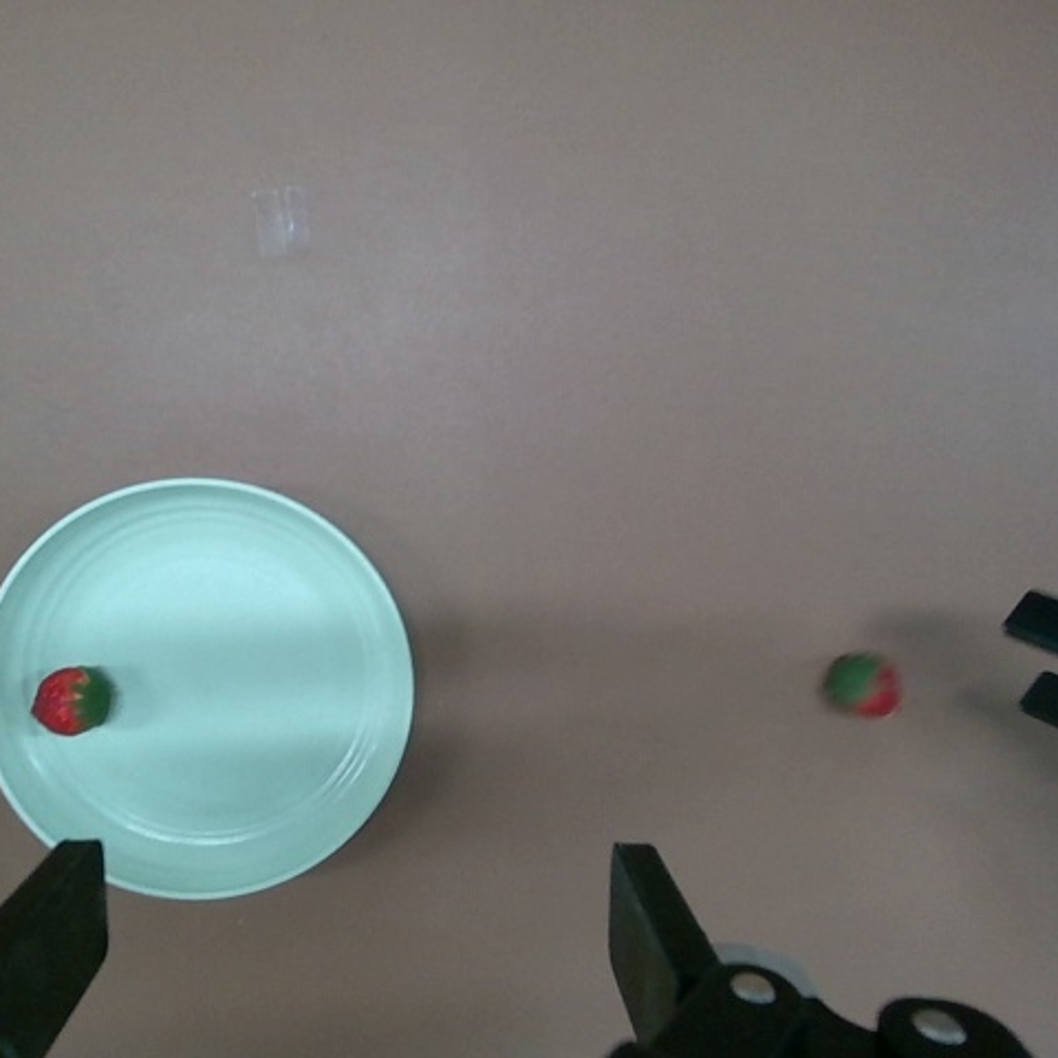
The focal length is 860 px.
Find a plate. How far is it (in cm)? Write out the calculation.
Location: (243, 629)
Opposite edges: (193, 479), (193, 898)
Size in the image = 898 - 479 = 419 px
Real size ≈ 19.8 cm
Distance = focal length × real size / size in the image = 860 × 19.8 / 419 = 40.6 cm
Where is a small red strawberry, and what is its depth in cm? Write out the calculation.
Location: (78, 695)
Opposite edges: (34, 700), (111, 700)
Size in the image = 111 - 34 = 77 px
Real size ≈ 3.3 cm
Distance = focal length × real size / size in the image = 860 × 3.3 / 77 = 36.9 cm
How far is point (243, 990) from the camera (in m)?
0.429
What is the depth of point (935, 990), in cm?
45.4
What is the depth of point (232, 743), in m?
0.414
